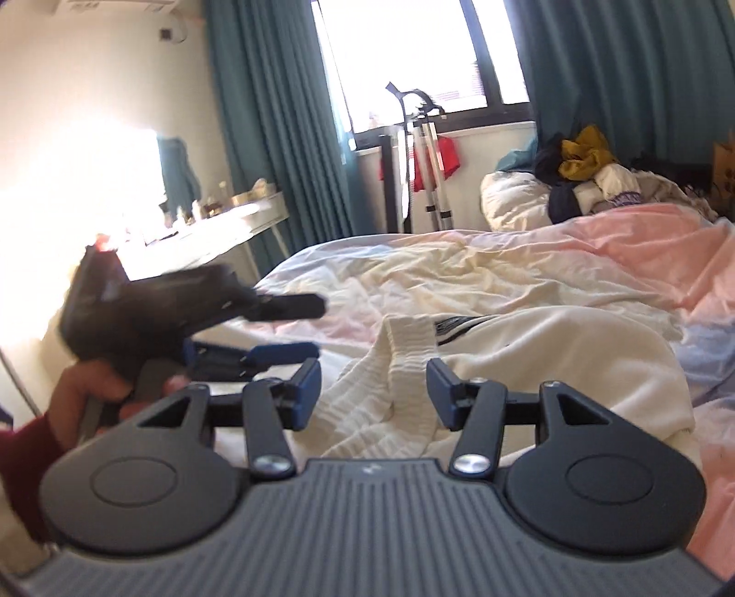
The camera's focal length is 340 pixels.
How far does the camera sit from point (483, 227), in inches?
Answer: It's 64.3 inches away.
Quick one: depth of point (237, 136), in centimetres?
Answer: 191.0 centimetres, roughly.
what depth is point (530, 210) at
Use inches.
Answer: Point (530, 210) sits about 40.6 inches away.
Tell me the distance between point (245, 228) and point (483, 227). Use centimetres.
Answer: approx 120.7 centimetres
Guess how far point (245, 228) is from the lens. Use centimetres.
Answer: 164.5 centimetres from the camera.
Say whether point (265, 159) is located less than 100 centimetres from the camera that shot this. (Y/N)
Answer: N
